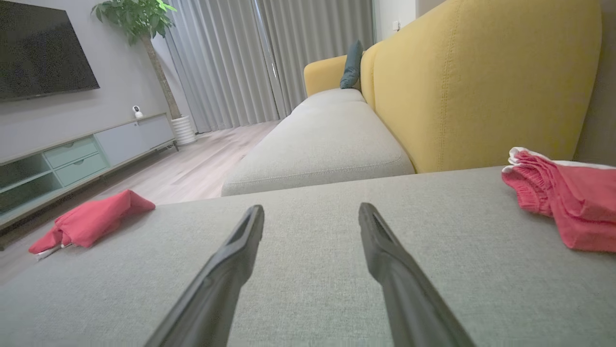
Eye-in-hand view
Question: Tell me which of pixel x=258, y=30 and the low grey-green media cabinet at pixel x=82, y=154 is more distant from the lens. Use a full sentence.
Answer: Depth comparison of pixel x=258, y=30 and the low grey-green media cabinet at pixel x=82, y=154: the farther is pixel x=258, y=30.

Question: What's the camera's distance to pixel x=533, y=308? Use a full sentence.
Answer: The distance from the camera to pixel x=533, y=308 comes out to 17.6 cm.

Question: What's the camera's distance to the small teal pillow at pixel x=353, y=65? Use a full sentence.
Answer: The distance from the camera to the small teal pillow at pixel x=353, y=65 is 220.1 cm.

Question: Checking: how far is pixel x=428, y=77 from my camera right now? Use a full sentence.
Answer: From the lens, pixel x=428, y=77 is about 50.6 cm away.

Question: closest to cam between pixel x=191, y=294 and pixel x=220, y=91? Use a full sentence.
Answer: Comparing how far pixel x=191, y=294 and pixel x=220, y=91 are from the camera, the nearer is pixel x=191, y=294.

